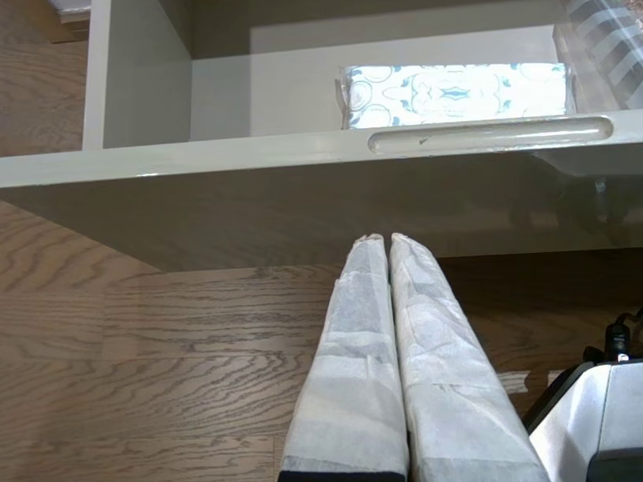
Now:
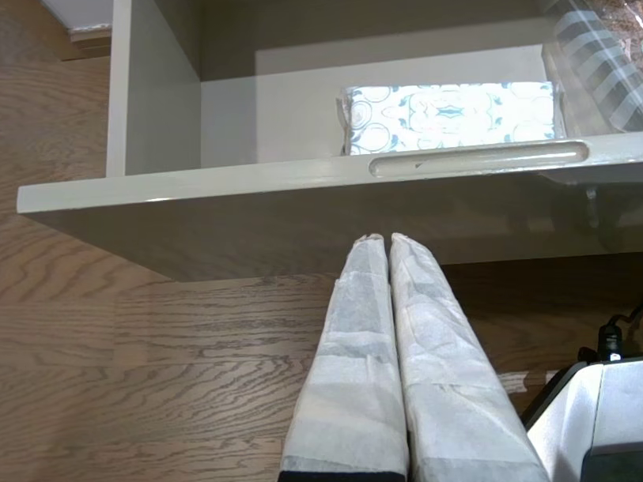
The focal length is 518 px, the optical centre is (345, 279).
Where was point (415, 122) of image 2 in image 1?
[418, 104]
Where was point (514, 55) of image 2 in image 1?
[524, 36]
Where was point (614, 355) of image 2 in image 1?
[622, 356]
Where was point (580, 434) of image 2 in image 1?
[586, 437]
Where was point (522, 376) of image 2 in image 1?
[523, 376]
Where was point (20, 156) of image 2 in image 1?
[8, 141]
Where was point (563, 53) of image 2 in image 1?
[576, 34]
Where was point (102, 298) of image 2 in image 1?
[90, 289]
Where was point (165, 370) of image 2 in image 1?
[154, 364]
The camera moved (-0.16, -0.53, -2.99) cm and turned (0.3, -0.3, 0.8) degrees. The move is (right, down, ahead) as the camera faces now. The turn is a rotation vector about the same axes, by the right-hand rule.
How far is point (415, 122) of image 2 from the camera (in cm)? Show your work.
Same point in image 1: (418, 104)
Lens distortion: small
Corrected for the turn = (418, 104) rotated by (-0.3, 0.3, -0.8) degrees = (418, 106)
Parallax in y = 106 − 122 = -16 px
Pixels from centre = 106 − 279 = -173 px
Depth = (focal length × move down − pixels from centre × move ahead) ÷ parallax = (518 × (-0.53) − (-173) × (-2.99)) ÷ (-16) = (-274.54 − 517.27) ÷ (-16) = -791.81 ÷ (-16) = 49.5 cm
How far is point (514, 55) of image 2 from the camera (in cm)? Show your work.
Same point in image 1: (524, 36)
Lens distortion: small
Corrected for the turn = (524, 36) rotated by (-0.3, 0.3, -0.8) degrees = (523, 36)
Parallax in y = 36 − 55 = -19 px
Pixels from centre = 36 − 279 = -243 px
Depth = (focal length × move down − pixels from centre × move ahead) ÷ parallax = (518 × (-0.53) − (-243) × (-2.99)) ÷ (-19) = (-274.54 − 726.57) ÷ (-19) = -1001.11 ÷ (-19) = 52.7 cm
